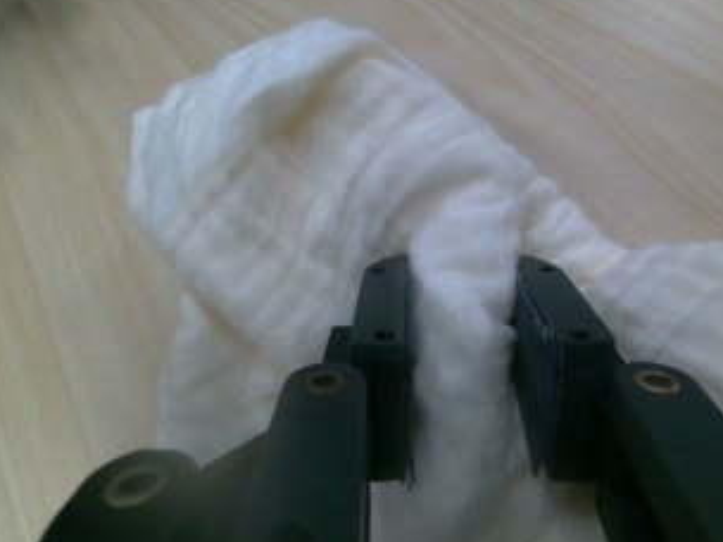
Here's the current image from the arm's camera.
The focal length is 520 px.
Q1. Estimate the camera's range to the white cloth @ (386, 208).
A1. 110 mm

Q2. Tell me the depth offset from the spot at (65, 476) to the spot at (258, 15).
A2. 73 mm

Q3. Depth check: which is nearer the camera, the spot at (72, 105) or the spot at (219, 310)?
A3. the spot at (219, 310)

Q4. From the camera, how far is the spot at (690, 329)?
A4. 82 mm

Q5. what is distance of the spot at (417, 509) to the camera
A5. 82 mm

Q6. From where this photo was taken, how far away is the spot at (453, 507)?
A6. 80 mm

